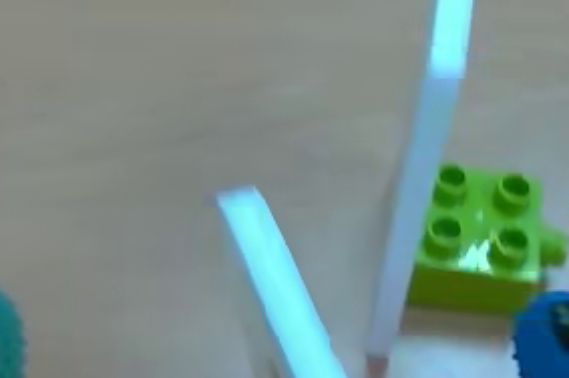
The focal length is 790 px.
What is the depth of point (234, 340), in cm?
22.3
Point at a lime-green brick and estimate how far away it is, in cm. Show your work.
Pixel: (487, 252)
Edge pixels: (482, 311), (502, 174)
Size in pixels = √((502 − 482)² + (311 − 174)²) = 138 px
Physical size ≈ 3.6 cm
Depth = focal length × physical size ÷ size in pixels = 790 × 3.6 ÷ 138 = 20.6 cm
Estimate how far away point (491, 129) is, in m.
0.251
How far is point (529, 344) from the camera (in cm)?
11.9
